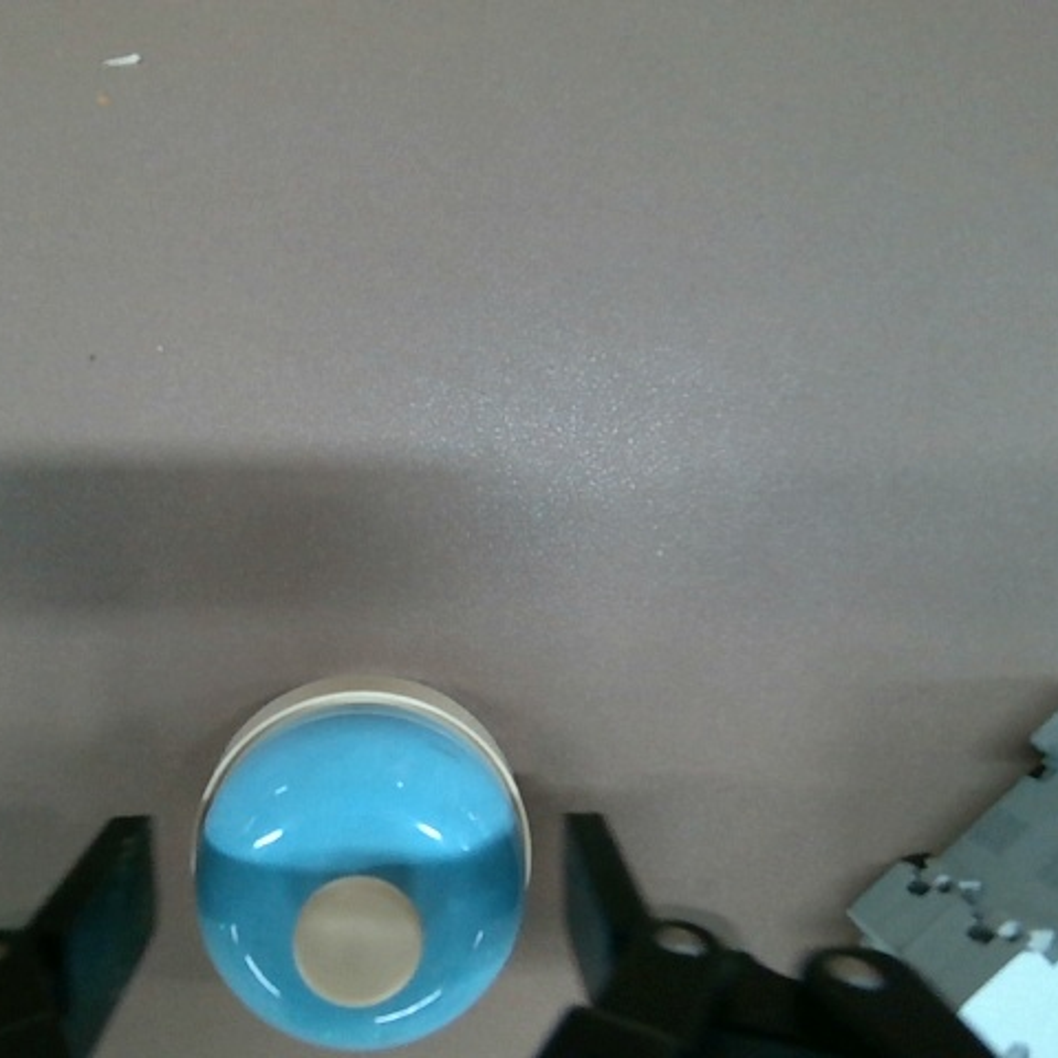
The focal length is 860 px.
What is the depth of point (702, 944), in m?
0.107
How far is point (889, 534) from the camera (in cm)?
16.7
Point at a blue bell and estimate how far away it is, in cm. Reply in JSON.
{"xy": [360, 887], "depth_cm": 12.7}
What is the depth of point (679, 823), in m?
0.169
